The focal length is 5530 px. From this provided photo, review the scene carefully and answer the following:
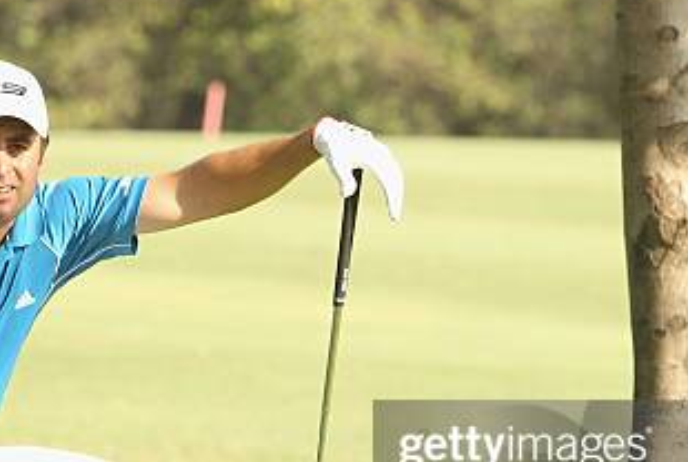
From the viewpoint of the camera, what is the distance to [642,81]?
16276mm

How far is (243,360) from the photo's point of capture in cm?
3714

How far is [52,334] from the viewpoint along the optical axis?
131 feet

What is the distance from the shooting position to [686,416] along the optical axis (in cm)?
1625

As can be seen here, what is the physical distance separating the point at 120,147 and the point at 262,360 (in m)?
18.9

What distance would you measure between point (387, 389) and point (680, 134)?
59.0ft

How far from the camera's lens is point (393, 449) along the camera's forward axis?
50.1 feet

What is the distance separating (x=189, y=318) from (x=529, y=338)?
138 inches

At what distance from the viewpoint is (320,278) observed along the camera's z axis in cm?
4372

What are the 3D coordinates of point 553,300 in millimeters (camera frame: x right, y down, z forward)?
(1585, 529, 41811)

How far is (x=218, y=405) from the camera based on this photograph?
3426 cm

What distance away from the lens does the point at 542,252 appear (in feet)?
148

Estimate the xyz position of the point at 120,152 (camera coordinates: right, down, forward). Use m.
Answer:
(-2.21, -0.78, 54.68)

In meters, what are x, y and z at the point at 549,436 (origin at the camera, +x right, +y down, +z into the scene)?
(0.57, 0.57, 15.22)

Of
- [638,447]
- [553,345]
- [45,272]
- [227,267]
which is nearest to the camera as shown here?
[45,272]

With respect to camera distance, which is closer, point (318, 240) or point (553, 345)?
point (553, 345)

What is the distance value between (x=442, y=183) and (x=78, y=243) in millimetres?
38384

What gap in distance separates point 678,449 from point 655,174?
81 cm

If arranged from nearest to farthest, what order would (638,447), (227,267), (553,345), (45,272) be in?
1. (45,272)
2. (638,447)
3. (553,345)
4. (227,267)

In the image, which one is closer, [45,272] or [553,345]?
[45,272]

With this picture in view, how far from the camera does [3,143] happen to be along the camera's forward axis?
12.8 metres

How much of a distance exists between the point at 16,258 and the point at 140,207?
2.45 ft

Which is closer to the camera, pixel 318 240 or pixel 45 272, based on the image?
pixel 45 272
